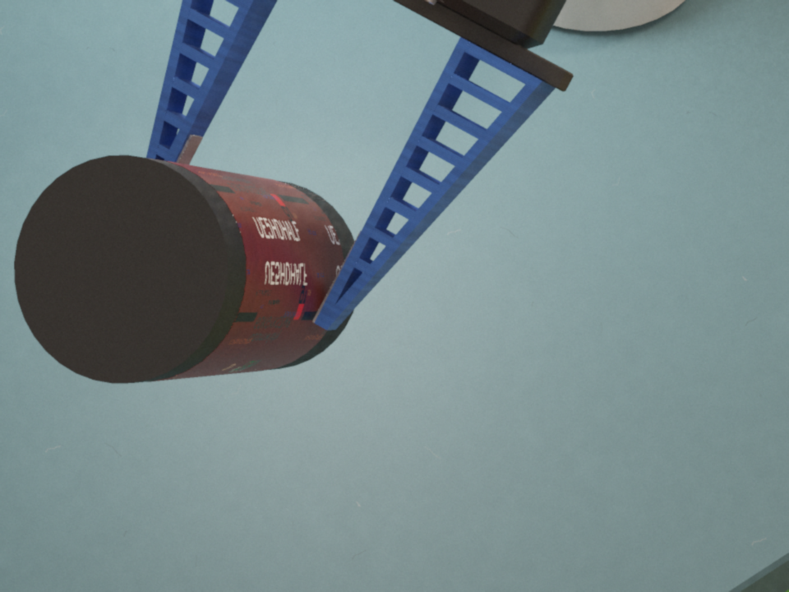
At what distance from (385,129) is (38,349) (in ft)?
0.688

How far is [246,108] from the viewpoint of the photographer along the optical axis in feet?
3.630

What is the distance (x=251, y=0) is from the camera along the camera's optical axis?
66.0cm

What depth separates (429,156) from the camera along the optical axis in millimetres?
1082

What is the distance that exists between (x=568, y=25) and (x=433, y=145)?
1.643ft

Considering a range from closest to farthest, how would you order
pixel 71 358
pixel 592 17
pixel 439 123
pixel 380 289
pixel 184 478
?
pixel 71 358, pixel 439 123, pixel 184 478, pixel 380 289, pixel 592 17

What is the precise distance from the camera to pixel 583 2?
44.06 inches

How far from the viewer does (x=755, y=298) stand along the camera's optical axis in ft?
3.344

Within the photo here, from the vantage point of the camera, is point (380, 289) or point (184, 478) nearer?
point (184, 478)

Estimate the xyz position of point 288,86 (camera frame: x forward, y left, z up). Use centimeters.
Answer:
(111.6, 5.3, 10.5)

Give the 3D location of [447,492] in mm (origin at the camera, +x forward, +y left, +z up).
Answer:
(951, -23, -85)

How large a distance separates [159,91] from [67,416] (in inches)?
8.16

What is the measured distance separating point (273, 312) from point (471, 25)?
0.104 m

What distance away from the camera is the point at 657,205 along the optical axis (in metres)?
1.058

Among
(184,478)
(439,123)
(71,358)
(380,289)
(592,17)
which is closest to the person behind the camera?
(71,358)

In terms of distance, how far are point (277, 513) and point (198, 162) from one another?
0.702 ft

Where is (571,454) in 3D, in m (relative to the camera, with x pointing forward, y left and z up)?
(0.964, -0.077, -0.069)

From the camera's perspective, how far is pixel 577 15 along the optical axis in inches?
44.34

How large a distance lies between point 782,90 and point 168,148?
0.511 metres

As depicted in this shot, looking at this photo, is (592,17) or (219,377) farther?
(592,17)

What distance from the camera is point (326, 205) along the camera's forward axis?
69.5 centimetres

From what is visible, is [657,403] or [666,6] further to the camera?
[666,6]

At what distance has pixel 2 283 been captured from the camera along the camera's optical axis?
1.034 m
